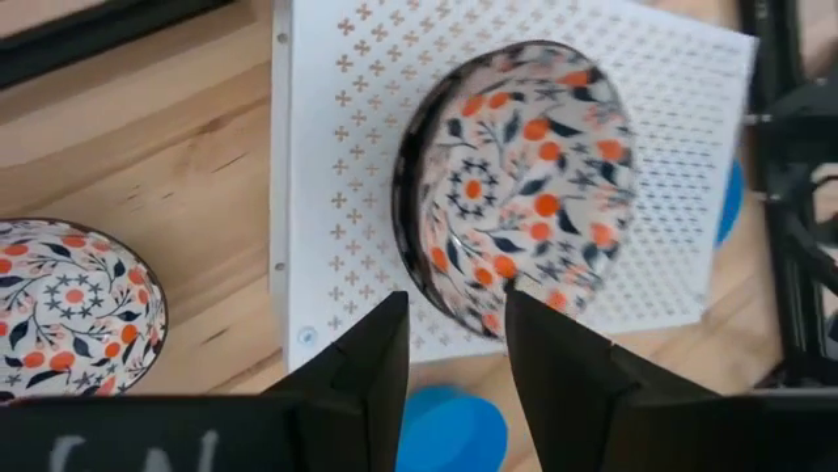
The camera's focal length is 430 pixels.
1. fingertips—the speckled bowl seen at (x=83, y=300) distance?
Distance is 29.3 centimeters.
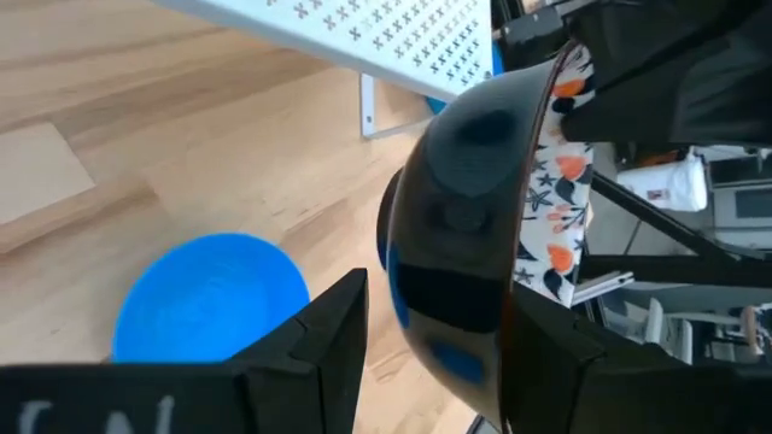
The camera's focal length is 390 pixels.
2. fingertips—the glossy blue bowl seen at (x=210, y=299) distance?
Distance is 21.5 centimeters.
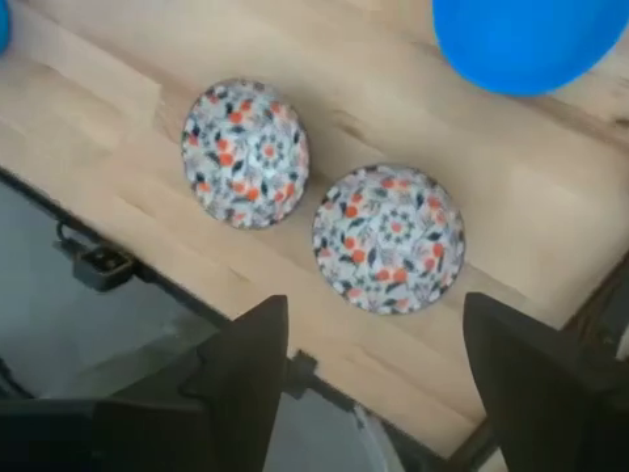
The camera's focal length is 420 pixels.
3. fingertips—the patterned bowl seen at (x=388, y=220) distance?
Distance is 20.6 centimeters.
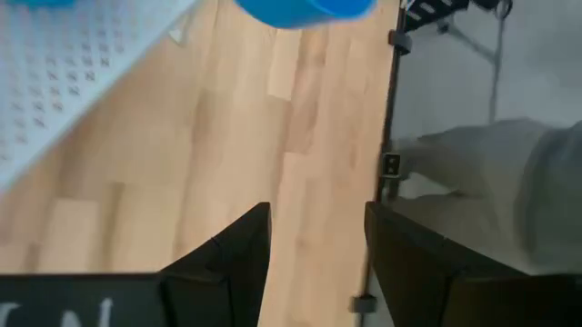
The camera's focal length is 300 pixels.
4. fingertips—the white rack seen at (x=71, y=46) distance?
Distance is 23.6 centimeters.
